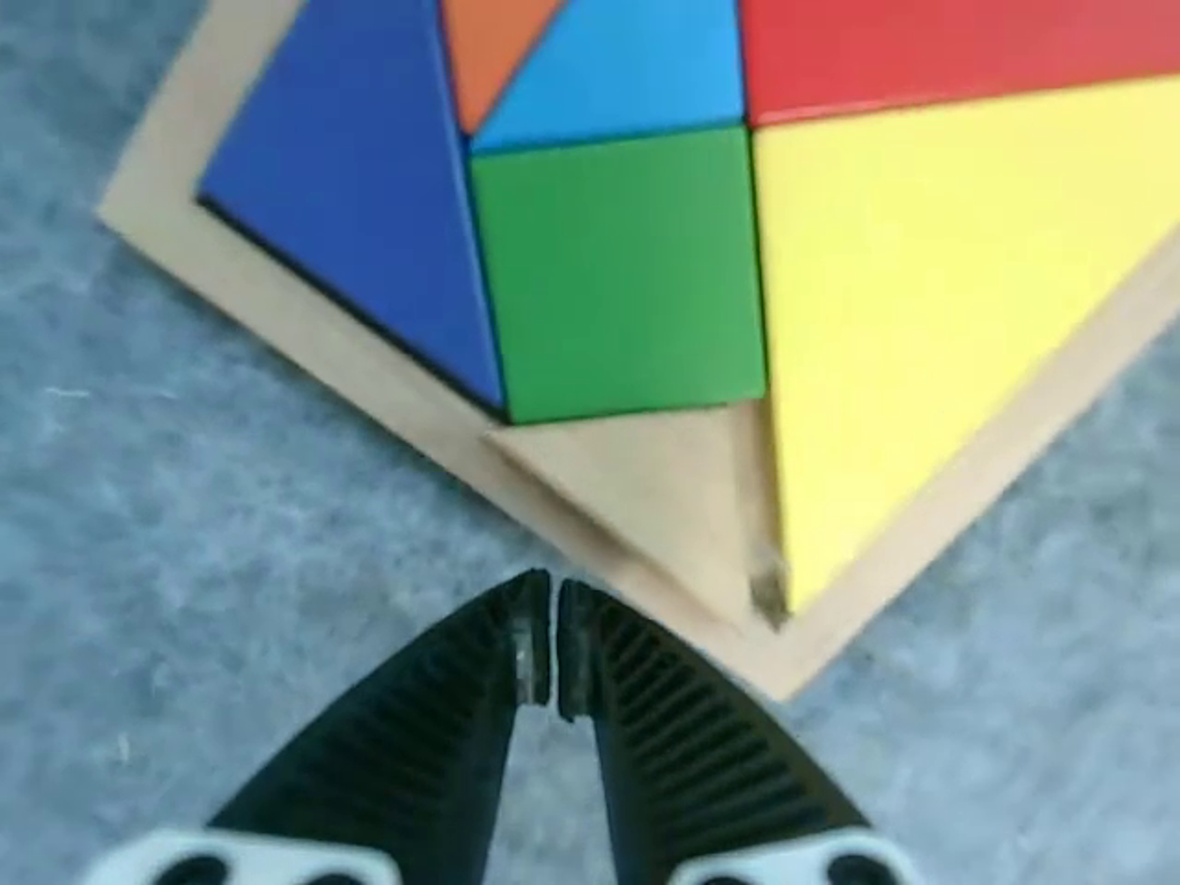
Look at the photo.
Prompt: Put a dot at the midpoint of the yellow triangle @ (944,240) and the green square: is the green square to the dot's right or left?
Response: left

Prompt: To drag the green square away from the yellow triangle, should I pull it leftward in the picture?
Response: yes

